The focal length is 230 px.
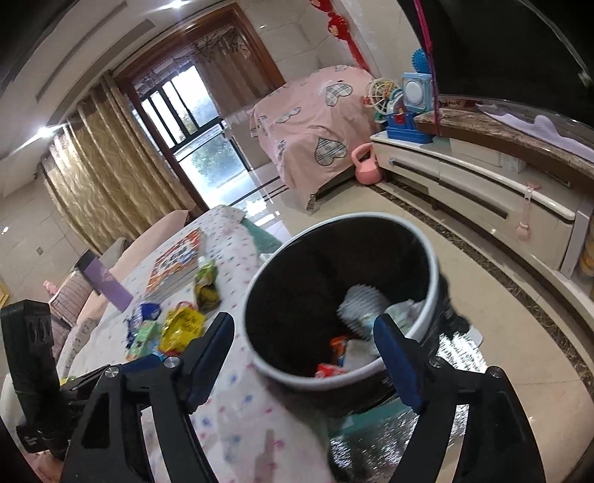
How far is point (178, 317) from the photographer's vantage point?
0.254 metres

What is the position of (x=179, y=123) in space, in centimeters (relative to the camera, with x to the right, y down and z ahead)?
(-199.1, -213.4, 286.7)

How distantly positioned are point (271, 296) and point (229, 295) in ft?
0.245

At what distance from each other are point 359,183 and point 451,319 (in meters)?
1.433

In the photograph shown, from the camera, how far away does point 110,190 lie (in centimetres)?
175.2

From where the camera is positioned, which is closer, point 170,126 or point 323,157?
point 323,157

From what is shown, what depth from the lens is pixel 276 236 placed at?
144.7 cm

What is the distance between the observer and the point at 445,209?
91.6 cm

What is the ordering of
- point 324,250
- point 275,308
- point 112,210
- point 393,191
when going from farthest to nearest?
point 112,210, point 393,191, point 324,250, point 275,308

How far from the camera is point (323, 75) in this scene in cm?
128.9

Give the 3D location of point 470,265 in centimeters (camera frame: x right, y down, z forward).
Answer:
(60.6, 3.5, 66.3)

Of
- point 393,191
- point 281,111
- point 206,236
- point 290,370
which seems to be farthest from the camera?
point 281,111

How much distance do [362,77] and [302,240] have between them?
4.622 feet

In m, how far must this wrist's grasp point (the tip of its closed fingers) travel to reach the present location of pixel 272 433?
0.115

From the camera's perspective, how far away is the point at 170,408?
0.051m

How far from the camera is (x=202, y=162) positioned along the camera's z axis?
328.4 centimetres

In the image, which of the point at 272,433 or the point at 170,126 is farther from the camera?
the point at 170,126

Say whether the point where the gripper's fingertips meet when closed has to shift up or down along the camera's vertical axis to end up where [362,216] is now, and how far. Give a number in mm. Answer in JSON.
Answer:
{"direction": "up", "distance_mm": 83}

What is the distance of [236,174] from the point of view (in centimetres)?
352.6

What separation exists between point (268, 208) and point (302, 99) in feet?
3.060

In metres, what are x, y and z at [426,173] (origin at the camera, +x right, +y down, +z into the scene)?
(0.547, -0.362, 0.853)

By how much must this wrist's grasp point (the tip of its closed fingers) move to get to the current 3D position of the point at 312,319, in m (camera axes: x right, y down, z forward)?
(0.014, 0.055, 0.192)

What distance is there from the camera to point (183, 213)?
197.9cm

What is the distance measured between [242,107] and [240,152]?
73.2cm

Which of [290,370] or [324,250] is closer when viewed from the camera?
[290,370]

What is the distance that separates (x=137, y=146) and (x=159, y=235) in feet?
3.393

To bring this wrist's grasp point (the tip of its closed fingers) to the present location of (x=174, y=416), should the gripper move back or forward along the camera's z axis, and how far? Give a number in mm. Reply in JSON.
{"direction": "back", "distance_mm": 81}
